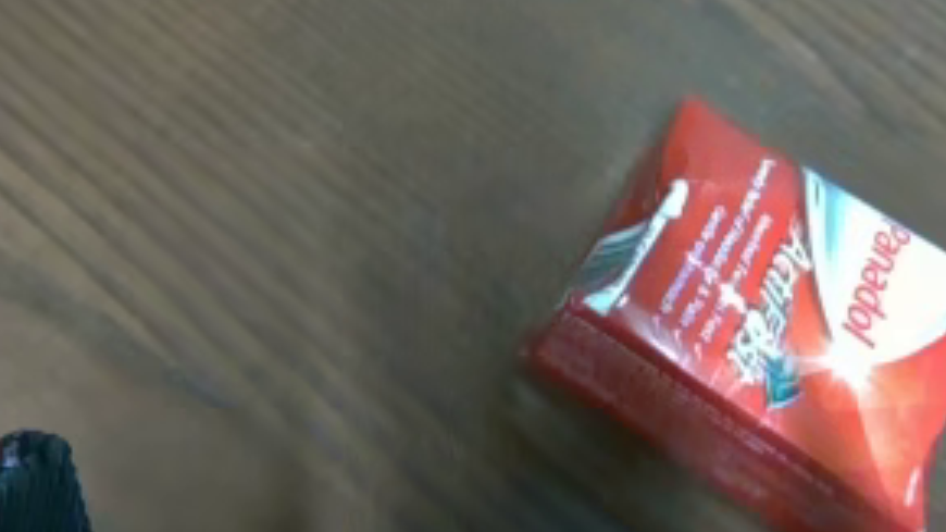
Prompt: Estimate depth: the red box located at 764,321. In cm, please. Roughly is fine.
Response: 22

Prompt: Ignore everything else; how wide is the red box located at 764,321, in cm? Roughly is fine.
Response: 8

